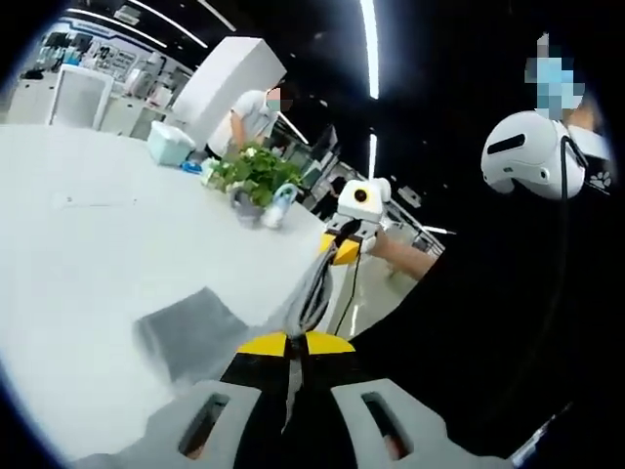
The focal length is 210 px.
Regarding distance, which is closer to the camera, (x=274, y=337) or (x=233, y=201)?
(x=274, y=337)

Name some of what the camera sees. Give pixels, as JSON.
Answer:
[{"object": "white headset", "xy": [533, 155]}, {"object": "white table", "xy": [77, 253]}]

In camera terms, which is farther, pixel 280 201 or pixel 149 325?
pixel 280 201

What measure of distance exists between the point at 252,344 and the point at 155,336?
0.756ft

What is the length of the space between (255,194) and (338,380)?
80.9 cm

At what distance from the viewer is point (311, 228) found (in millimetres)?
1382

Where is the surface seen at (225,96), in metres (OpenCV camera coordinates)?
(-1.250, -2.249, 2.561)

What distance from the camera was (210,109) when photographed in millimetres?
2552

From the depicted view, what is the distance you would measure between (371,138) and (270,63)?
2563mm

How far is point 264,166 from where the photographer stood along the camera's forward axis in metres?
0.792

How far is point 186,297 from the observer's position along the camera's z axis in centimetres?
31.2

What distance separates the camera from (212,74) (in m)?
2.394

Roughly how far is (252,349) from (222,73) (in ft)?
12.191

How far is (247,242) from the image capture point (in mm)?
647

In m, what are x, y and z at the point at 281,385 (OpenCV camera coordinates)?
(-0.008, 0.053, 0.060)

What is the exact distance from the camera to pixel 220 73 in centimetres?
235.0

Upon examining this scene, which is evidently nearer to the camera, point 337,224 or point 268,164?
point 337,224

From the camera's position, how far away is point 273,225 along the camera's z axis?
885 mm
